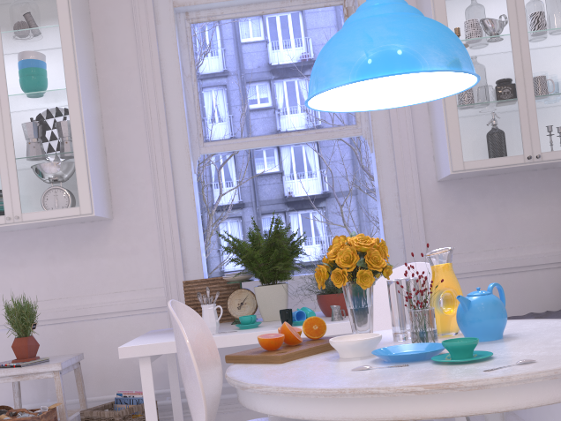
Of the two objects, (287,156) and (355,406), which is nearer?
(355,406)

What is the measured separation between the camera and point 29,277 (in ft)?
14.2

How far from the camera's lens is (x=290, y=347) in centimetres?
229

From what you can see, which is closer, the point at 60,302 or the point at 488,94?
the point at 488,94

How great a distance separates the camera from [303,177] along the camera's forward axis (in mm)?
7681

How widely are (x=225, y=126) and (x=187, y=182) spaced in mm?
400

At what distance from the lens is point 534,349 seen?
1911 millimetres

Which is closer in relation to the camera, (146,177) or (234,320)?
(234,320)

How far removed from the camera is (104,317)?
4.30 meters

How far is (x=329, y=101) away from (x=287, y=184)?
4914mm

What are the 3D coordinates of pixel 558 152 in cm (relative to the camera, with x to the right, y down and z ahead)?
(138, -29, 391)

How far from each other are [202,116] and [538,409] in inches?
93.8

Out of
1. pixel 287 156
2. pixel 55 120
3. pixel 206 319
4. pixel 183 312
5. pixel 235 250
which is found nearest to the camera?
pixel 183 312

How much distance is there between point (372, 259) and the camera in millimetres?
2323

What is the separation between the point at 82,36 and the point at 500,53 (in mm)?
2149

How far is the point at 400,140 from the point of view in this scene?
4.33 meters

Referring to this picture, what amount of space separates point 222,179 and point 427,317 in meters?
5.67

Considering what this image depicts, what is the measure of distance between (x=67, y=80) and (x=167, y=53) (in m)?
0.66

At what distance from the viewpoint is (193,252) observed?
4.35 m

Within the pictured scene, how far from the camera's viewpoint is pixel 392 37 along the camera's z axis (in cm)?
235

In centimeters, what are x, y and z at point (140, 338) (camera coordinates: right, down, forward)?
(-65, 59, 360)

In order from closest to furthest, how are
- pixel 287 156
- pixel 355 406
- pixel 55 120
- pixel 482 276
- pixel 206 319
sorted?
pixel 355 406, pixel 206 319, pixel 55 120, pixel 482 276, pixel 287 156

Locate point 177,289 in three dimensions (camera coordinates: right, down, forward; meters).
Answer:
(-0.57, 0.43, 4.31)
